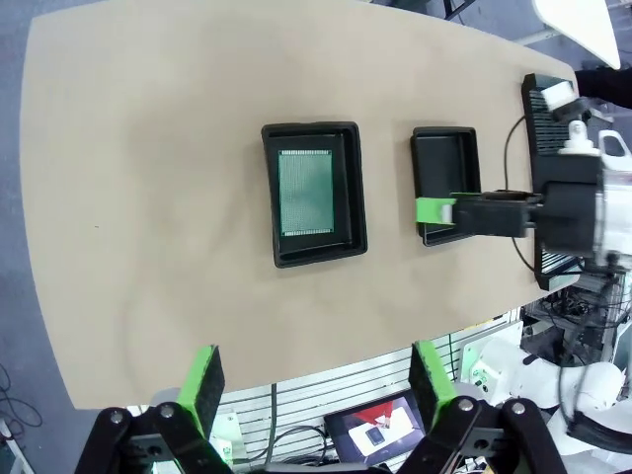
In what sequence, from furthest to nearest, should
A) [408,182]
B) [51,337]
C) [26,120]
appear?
1. [408,182]
2. [51,337]
3. [26,120]

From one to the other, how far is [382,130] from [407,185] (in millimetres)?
97

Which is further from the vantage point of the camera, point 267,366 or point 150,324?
point 267,366

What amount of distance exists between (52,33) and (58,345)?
17.61 inches

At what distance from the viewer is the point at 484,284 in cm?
65.5

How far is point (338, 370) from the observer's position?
73.1 centimetres

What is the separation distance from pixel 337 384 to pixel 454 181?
1.593 feet

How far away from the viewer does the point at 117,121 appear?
1.301 ft

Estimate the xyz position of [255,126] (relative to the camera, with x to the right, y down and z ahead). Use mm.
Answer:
(-82, -156, 463)

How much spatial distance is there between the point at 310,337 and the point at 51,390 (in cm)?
137.7

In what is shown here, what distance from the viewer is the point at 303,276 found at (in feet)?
1.703

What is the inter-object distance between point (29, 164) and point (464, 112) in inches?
27.72

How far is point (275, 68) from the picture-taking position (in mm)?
458

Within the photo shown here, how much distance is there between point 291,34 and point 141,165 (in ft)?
0.924

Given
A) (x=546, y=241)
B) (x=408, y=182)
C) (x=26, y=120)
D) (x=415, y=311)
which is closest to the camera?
(x=546, y=241)

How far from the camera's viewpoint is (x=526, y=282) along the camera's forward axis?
2.329 ft

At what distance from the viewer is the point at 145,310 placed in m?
0.446

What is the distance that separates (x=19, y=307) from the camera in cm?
104.8

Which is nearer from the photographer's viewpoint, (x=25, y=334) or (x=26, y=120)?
(x=26, y=120)

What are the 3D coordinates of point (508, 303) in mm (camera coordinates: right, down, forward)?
(421, 135, 694)

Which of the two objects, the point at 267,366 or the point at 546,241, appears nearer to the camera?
the point at 546,241

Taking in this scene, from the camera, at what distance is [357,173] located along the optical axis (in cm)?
49.6

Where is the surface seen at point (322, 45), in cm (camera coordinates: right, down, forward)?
(1.0, -29.1, 47.5)
